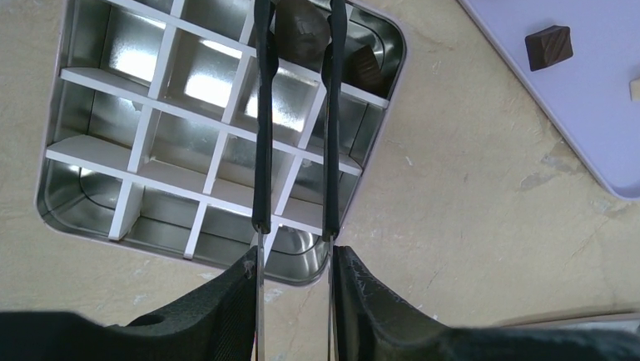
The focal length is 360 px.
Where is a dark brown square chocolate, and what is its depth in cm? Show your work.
Location: (549, 47)
Opposite edges: (545, 29), (554, 64)
Apparent size = √((554 - 545)² + (64 - 29)²) = 36 px
True size ≈ 2.6 cm
Distance from the camera = focal length × true size / apparent size = 360 × 2.6 / 36 = 26.0 cm
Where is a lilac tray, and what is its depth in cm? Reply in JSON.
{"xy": [615, 128], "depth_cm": 30.2}
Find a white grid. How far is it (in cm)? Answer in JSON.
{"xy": [81, 151], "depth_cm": 21.2}
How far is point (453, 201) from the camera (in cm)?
30.4
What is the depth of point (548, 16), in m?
0.266
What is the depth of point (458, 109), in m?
0.281
